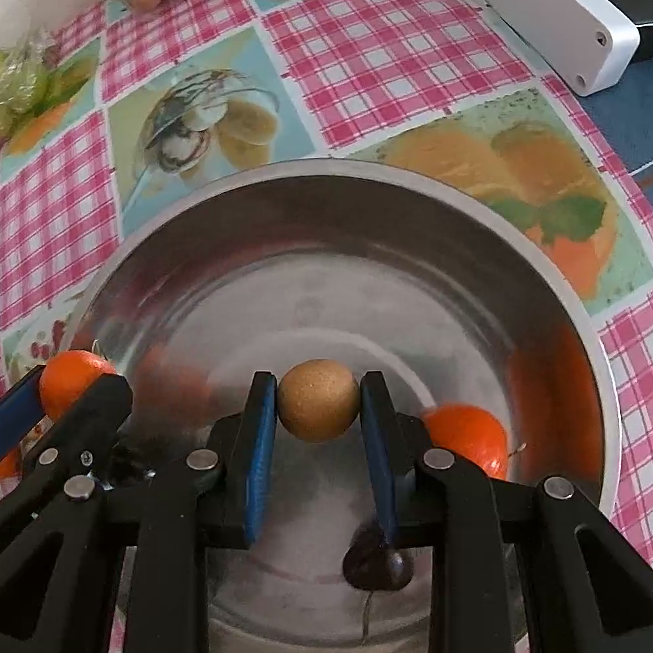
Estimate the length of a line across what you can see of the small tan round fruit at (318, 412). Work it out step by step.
Real size: about 2.5 cm
Edge pixels: (318, 359), (318, 442)
Size in the image = 442 - 359 = 83 px
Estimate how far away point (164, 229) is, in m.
0.158
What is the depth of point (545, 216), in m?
0.155
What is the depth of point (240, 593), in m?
0.142
